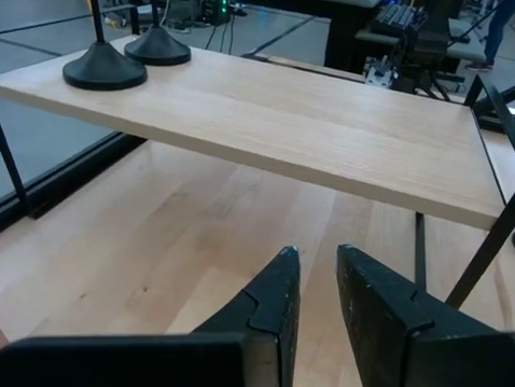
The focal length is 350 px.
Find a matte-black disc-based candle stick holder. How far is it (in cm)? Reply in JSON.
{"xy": [101, 70], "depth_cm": 29.1}
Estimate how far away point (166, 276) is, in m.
0.326
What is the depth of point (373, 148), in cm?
26.2
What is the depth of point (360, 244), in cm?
39.1
